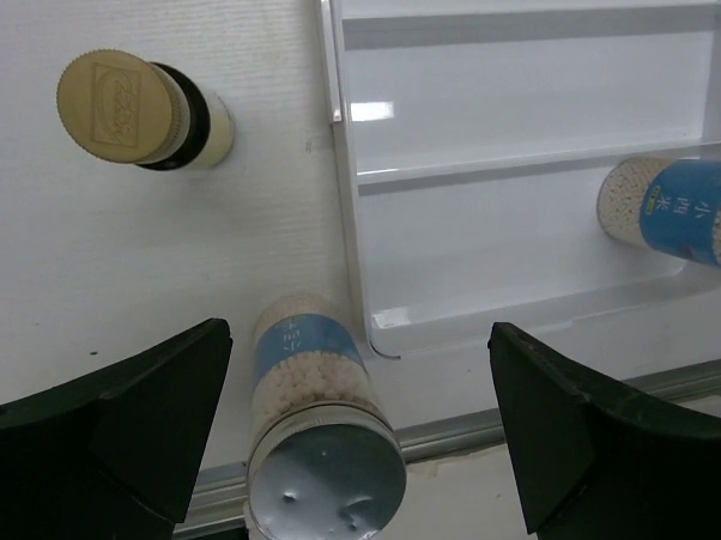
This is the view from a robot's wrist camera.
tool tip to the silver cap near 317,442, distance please 4.4 cm.
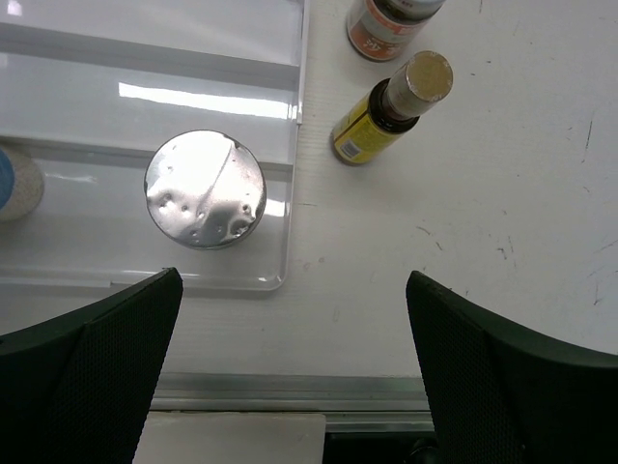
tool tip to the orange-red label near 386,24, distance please 24.2 cm.
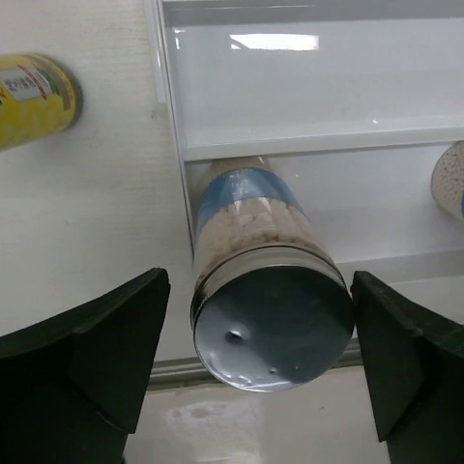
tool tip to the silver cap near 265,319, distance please 2.6 cm.
